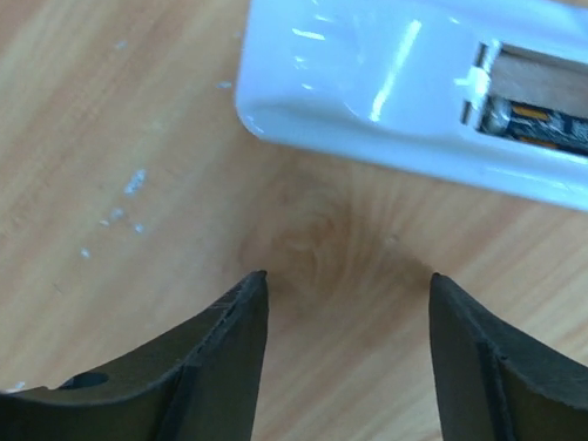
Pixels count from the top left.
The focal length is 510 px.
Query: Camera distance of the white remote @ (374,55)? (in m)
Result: 0.121 m
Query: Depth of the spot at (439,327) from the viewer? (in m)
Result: 0.122 m
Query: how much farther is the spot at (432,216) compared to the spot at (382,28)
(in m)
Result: 0.026 m
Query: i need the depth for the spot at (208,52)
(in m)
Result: 0.141 m
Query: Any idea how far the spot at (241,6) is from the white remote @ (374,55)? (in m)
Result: 0.041 m
